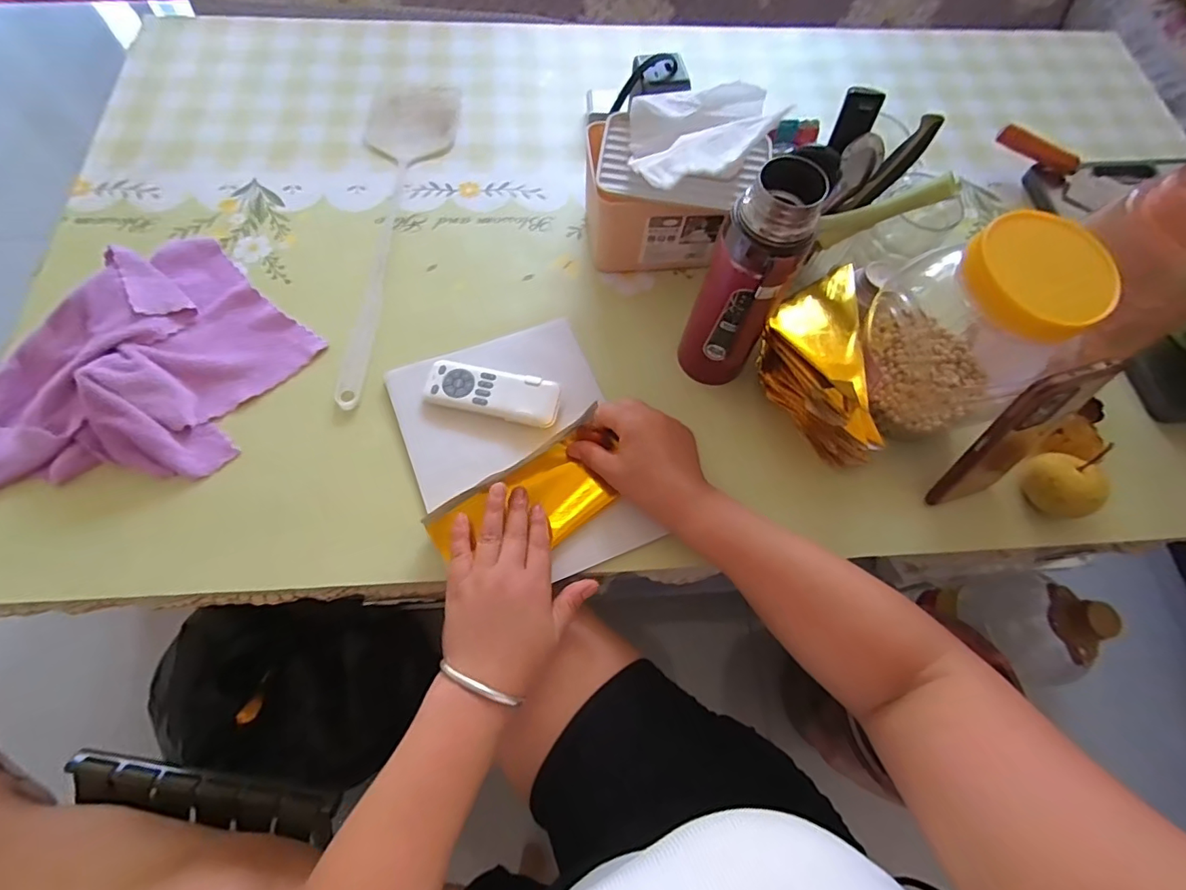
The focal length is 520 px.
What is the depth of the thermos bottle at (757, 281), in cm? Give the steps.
Edge pixels: (809, 159), (691, 378)
Physical span across the line of sight ~ 20.6 cm
Apparent span = sqrt((809 - 691)**2 + (378 - 159)**2) = 249 px
Distance from the camera = focal length * physical span / apparent span = 520 * 20.6 / 249 = 43.0 cm
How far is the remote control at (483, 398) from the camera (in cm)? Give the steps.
Edge pixels: (427, 376), (558, 407)
Physical span across the line of sight ~ 12.9 cm
Apparent span = sqrt((558 - 427)**2 + (407 - 376)**2) = 135 px
Distance from the camera = focal length * physical span / apparent span = 520 * 12.9 / 135 = 49.7 cm
